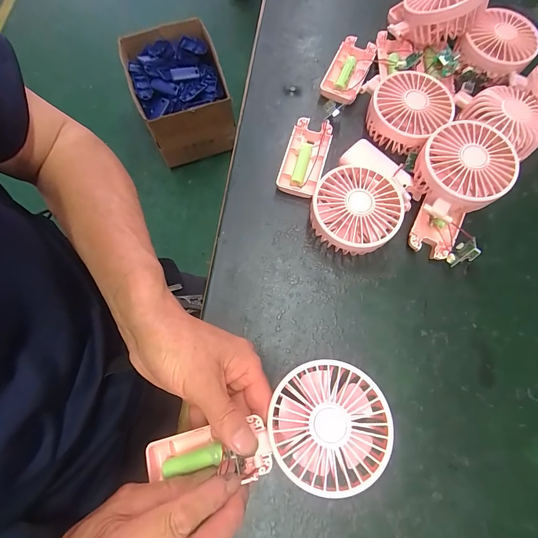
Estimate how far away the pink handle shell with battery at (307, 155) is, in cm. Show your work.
Edge pixels: (326, 121), (303, 197)
Real size ≈ 8.9 cm
Size in the image = √((326 - 303)² + (197 - 121)²) = 79 px
Focal length ≈ 310 px
Depth = focal length · real size / size in the image = 310 · 8.9 / 79 = 34.9 cm
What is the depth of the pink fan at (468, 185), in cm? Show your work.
Edge pixels: (507, 138), (408, 243)
Real size ≈ 15.0 cm
Size in the image = √((507 - 408)² + (243 - 138)²) = 144 px
Depth = focal length · real size / size in the image = 310 · 15.0 / 144 = 32.3 cm
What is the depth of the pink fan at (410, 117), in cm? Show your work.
Edge pixels: (366, 111), (455, 111)
Real size ≈ 10.0 cm
Size in the image = 455 - 366 = 89 px
Depth = focal length · real size / size in the image = 310 · 10.0 / 89 = 34.8 cm
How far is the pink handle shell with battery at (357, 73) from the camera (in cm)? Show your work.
Edge pixels: (356, 37), (327, 98)
Real size ≈ 8.5 cm
Size in the image = √((356 - 327)² + (98 - 37)²) = 68 px
Depth = focal length · real size / size in the image = 310 · 8.5 / 68 = 38.8 cm
